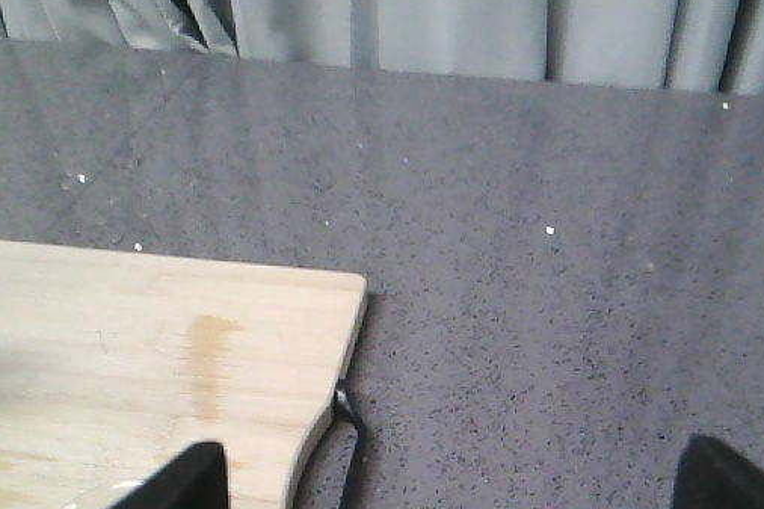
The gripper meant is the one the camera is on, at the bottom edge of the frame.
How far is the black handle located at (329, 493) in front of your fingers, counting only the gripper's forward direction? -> The black handle located at (329, 493): 18.6 cm.
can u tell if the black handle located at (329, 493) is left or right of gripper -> Left, as far as I can tell.
